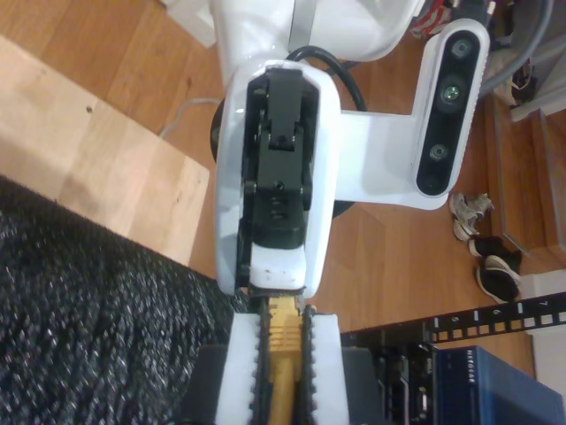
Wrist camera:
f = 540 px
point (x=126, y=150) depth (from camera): 67.6 cm
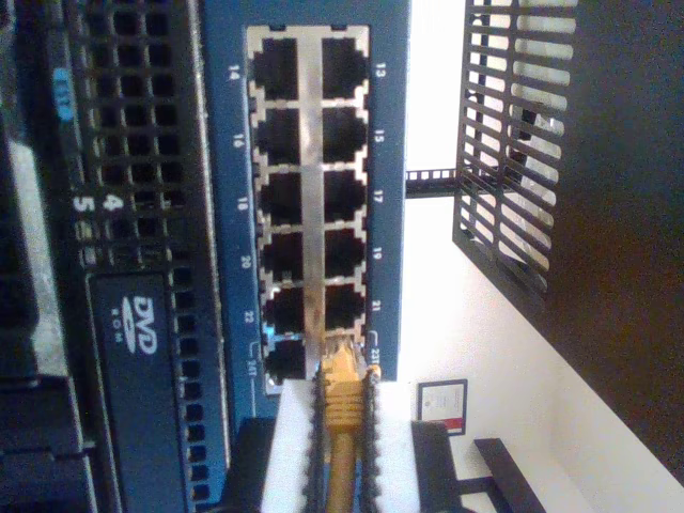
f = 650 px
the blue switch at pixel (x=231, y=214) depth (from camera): 14.7 cm
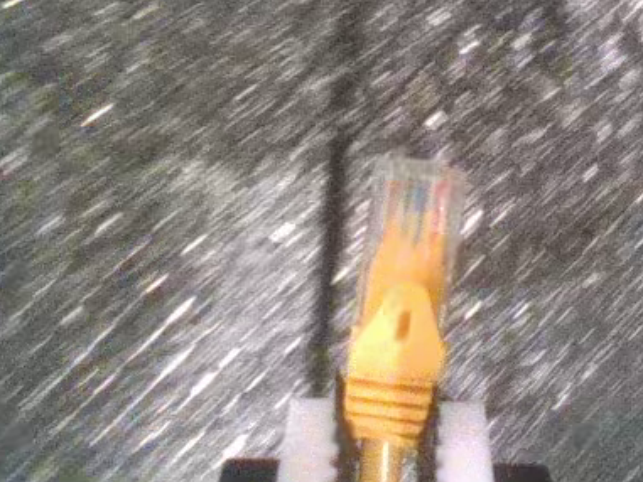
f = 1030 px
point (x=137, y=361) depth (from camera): 25.9 cm
